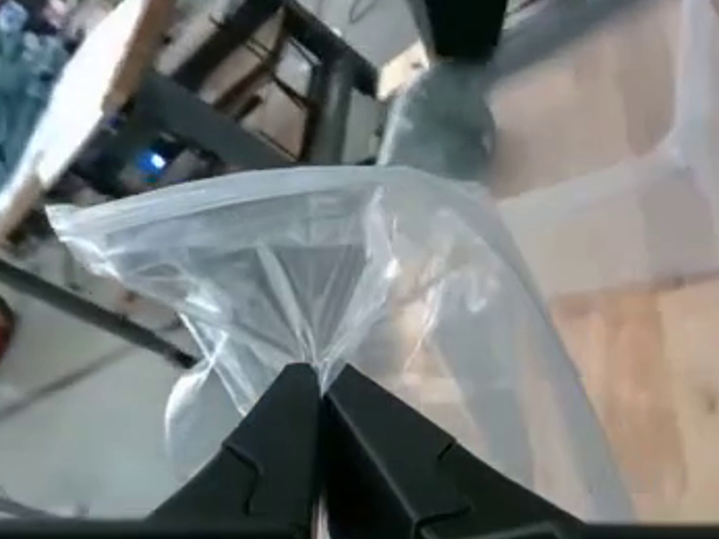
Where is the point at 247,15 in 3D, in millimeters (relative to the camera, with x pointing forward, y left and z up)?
(1902, 324, 729)

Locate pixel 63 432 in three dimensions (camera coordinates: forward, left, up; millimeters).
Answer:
(3448, 1609, -888)

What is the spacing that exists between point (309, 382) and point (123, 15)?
177.7 cm

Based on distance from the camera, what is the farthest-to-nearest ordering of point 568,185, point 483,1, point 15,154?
1. point 15,154
2. point 568,185
3. point 483,1

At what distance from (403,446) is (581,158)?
0.61 metres

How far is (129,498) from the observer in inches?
102.15

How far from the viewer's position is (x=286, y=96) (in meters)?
1.96

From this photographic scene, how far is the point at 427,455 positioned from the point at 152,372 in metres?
3.11

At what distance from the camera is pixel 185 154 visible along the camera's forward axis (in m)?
2.50

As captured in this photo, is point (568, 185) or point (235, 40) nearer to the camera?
point (568, 185)

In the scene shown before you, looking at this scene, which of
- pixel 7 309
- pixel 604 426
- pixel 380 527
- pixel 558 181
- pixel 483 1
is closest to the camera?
pixel 380 527

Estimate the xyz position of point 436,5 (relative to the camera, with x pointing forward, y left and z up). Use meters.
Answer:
(0.134, -0.014, 0.051)

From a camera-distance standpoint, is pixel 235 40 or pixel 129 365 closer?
pixel 235 40

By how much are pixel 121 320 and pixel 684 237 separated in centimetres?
232.0

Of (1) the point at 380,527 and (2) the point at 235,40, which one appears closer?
(1) the point at 380,527

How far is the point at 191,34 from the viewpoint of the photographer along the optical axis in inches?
74.07

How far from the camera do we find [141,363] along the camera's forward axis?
10.235ft

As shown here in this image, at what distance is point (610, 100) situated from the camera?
2.125ft

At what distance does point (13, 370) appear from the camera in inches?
185.20

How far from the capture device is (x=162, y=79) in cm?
145.8

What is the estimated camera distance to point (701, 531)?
0.126 ft

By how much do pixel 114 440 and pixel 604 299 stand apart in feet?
9.26

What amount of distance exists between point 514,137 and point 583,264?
20.0 cm
